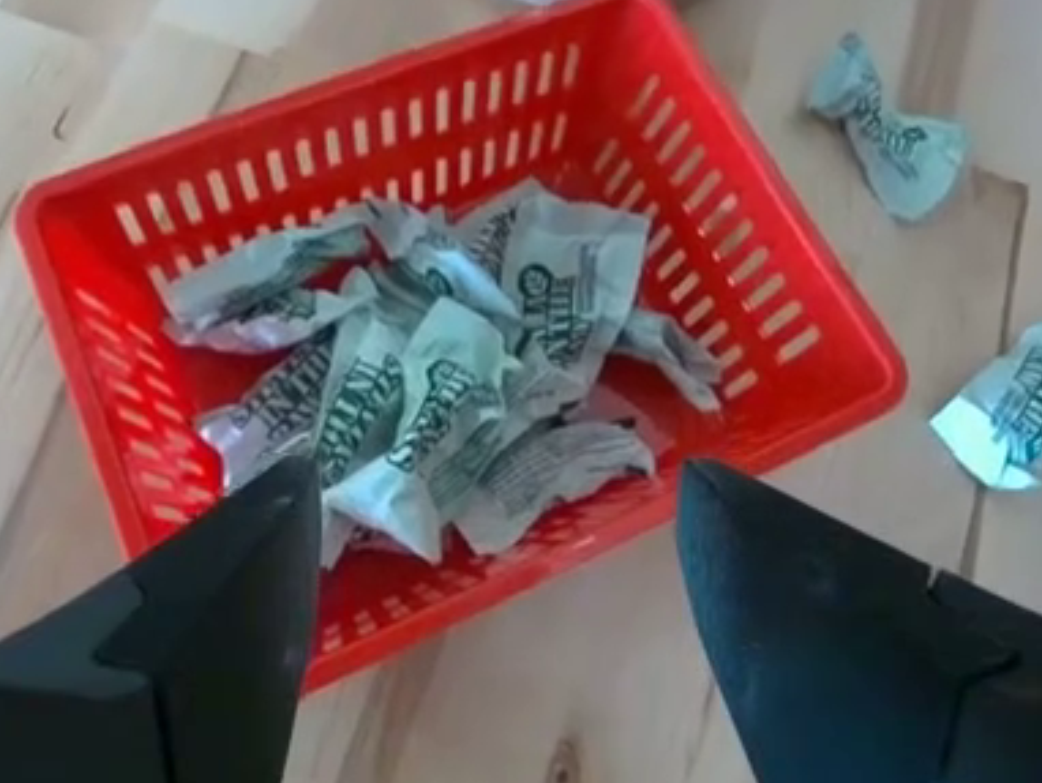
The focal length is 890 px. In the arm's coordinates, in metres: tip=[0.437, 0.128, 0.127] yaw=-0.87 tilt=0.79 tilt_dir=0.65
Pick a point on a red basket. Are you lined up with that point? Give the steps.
Red basket: pixel (170, 252)
Going straight down, the gripper lands at: (463, 579)
Error right in the image ≈ -0.066 m
Error up in the image ≈ 0.079 m
Image right, in the arm's axes = (cos(yaw), sin(yaw)) = (cos(-0.87), sin(-0.87)) = (0.645, -0.764)
Image up, in the arm's axes = (-sin(yaw), cos(yaw)) = (0.764, 0.645)
Move = error right × image right + error up × image up = -0.066 × (0.645, -0.764) + 0.079 × (0.764, 0.645) = (0.018, 0.101) m
Target = tip + move = (0.437, 0.128) + (0.018, 0.101) = (0.455, 0.229) m
Distance to move = √(0.018² + 0.101²) = 0.103 m
Lined up (within 0.02 m)? 0.103 ≥ 0.02, so no
